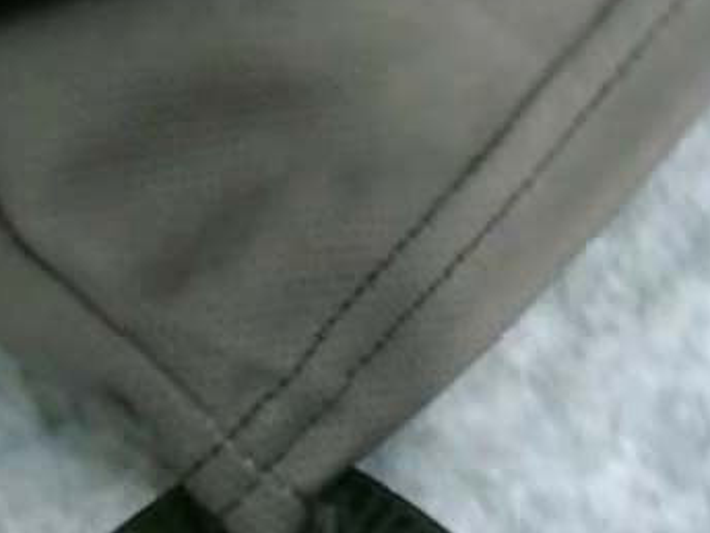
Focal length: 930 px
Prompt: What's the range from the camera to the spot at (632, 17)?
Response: approx. 10.7 cm

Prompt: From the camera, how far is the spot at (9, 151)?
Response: approx. 10.7 cm

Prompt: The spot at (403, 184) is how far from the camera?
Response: approx. 10.6 cm

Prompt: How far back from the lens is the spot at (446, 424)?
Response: approx. 12.2 cm

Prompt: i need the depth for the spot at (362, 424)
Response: approx. 10.8 cm

